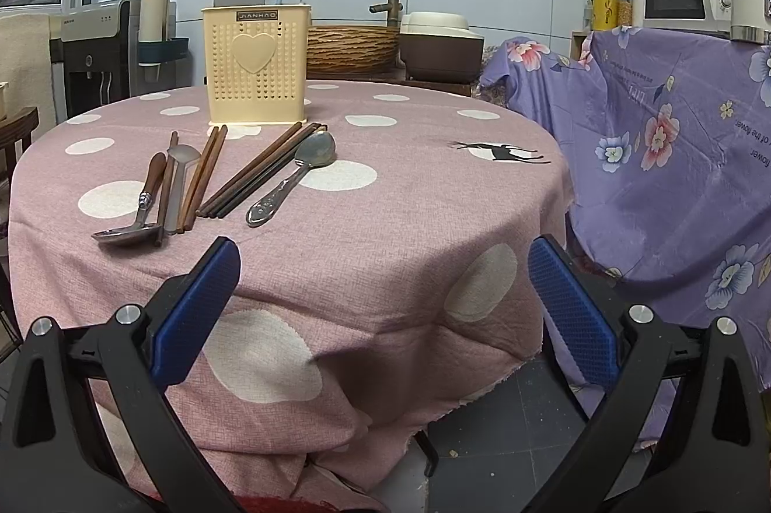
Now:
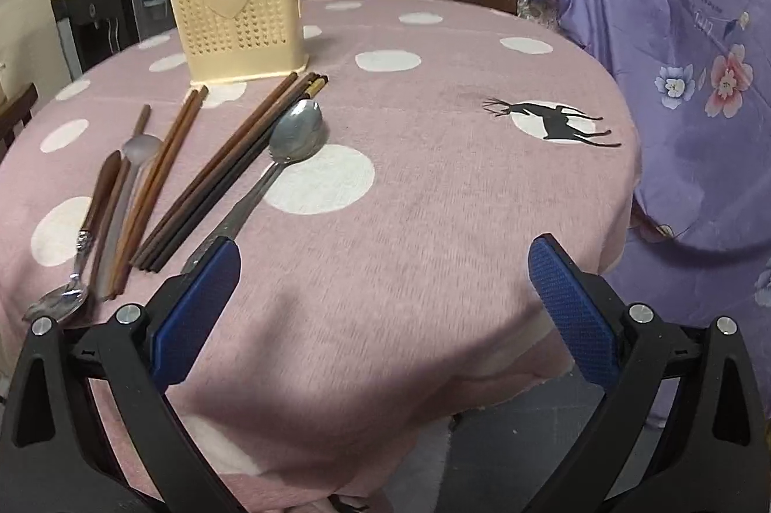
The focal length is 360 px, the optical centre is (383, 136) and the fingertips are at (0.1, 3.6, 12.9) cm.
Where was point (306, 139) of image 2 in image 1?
[324, 154]
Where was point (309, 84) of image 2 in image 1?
[315, 129]
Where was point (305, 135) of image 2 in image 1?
[324, 151]
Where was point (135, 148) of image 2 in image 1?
[178, 153]
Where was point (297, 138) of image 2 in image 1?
[319, 152]
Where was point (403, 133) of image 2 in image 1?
[391, 156]
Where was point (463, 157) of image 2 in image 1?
[436, 168]
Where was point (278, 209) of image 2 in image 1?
[311, 188]
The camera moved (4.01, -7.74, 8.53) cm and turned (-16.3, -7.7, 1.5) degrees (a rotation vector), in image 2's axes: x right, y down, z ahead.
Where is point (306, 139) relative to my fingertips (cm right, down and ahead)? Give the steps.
Same point in image 1: (324, 154)
Lens distortion: small
With the camera's turn undone = (324, 154) rotated by (16.3, 7.7, -1.5) degrees = (371, 51)
Shift in y = 51 - 139 = -88 px
Pixels from centre = 51 - 136 = -85 px
Depth = (focal length × move down - pixels from centre × move ahead) / shift = (360 × (-7.74) - (-85) × 8.53) / (-88) = (-2786.4 - (-725.05)) / (-88) = -2061.35 / (-88) = 23.4 cm
Right of the camera = (x - centre x) × depth / focal length = (306 - 383) × 23.4 / 360 = -5.0 cm
Down from the camera = (y - centre y) × depth / focal length = (139 - 136) × 23.4 / 360 = 0.2 cm
Offset = (right, down, depth) - fingertips = (-5.0, 0.2, 23.4) - (0.1, 3.6, 12.9) = (-5.1, -3.4, 10.5) cm
Between the fingers? no
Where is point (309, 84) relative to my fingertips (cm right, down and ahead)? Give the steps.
Same point in image 1: (315, 129)
Lens distortion: small
With the camera's turn undone = (315, 129) rotated by (16.3, 7.7, -1.5) degrees = (361, 25)
Shift in y = 25 - 84 = -59 px
Pixels from centre = 25 - 136 = -111 px
Depth = (focal length × move down - pixels from centre × move ahead) / shift = (360 × (-7.74) - (-111) × 8.53) / (-59) = (-2786.4 - (-946.83)) / (-59) = -1839.57 / (-59) = 31.2 cm
Right of the camera ≈ -6.6 cm
Down from the camera ≈ -4.6 cm
Offset = (right, down, depth) - fingertips = (-6.6, -4.6, 31.2) - (0.1, 3.6, 12.9) = (-6.7, -8.2, 18.3) cm
Between the fingers? no
